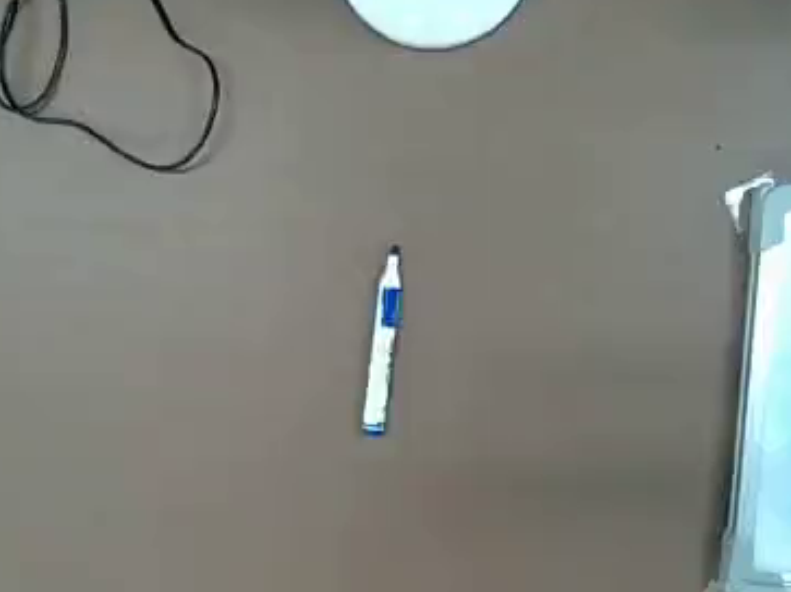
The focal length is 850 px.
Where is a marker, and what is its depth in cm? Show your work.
Pixel: (388, 288)
Opposite edges: (374, 435), (396, 246)
Size in the image = √((396 − 374)² + (435 − 246)²) = 190 px
True size ≈ 13.8 cm
Distance = focal length × true size ÷ size in the image = 850 × 13.8 ÷ 190 = 61.7 cm
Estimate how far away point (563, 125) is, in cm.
59.3
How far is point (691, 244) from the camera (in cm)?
60.1
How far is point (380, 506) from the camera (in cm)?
63.7
